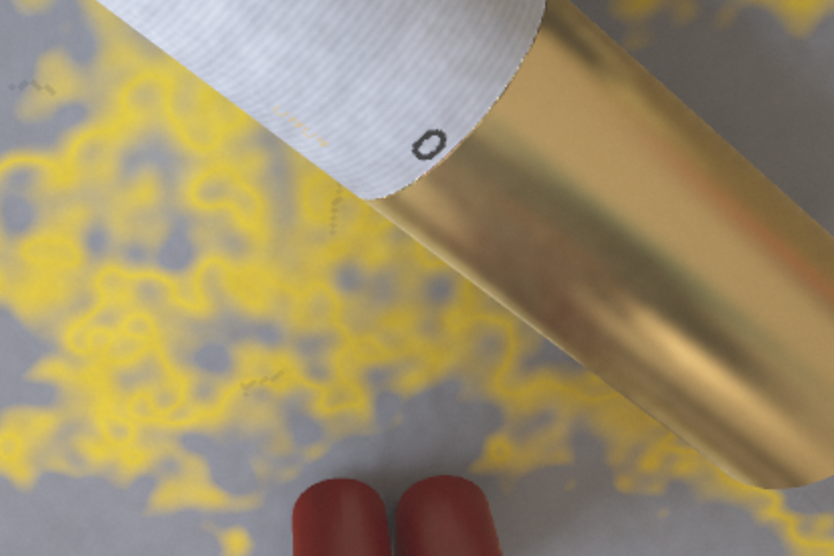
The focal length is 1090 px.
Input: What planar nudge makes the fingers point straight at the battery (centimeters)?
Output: right: 0.3; up: 5.4
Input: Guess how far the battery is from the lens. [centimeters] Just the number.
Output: 7.2
